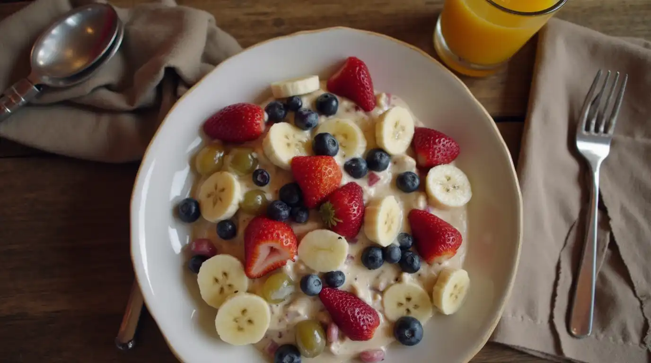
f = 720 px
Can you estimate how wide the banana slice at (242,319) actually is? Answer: 0.032 metres
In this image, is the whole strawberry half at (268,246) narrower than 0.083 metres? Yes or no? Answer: Yes
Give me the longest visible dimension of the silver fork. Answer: 0.184 metres
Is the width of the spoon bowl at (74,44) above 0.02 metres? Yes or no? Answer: Yes
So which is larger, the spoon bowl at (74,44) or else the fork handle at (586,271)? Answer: The fork handle
